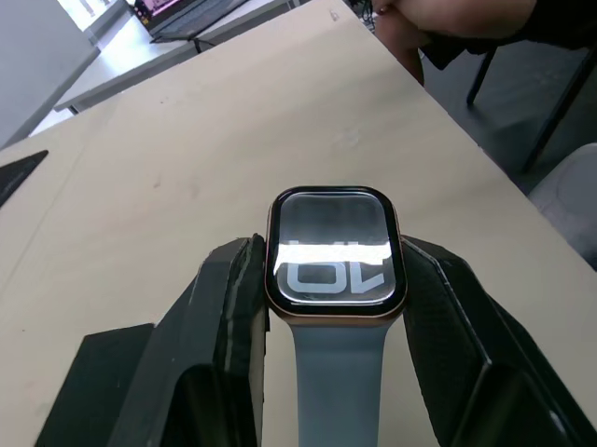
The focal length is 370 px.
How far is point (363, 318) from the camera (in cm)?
7.9
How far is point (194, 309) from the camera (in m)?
0.064
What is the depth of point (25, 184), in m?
0.597
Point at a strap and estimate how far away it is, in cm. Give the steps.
Position in the image: (339, 358)
Endpoints: (298, 387), (380, 385)
Apparent size = √((380 − 298)² + (387 − 385)²) = 82 px
Actual size ≈ 2.0 cm
Depth = focal length × actual size ÷ apparent size = 370 × 2.0 ÷ 82 = 9.0 cm
